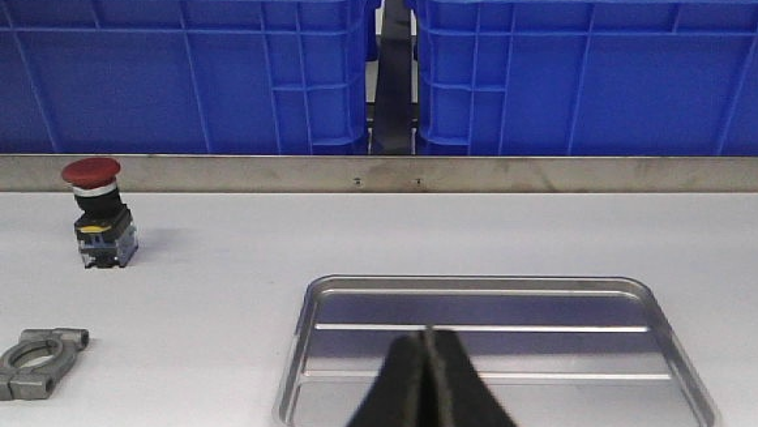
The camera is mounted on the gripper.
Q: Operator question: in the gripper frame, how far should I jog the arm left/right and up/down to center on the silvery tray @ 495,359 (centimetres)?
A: In the gripper's own frame, pointing the fingers straight at the silvery tray @ 495,359 calls for a shift of 4.5cm to the right and 14.6cm down.
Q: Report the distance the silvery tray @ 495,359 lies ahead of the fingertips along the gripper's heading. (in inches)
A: For the fingertips to be even with the silvery tray @ 495,359, the arm must advance 8.8in.
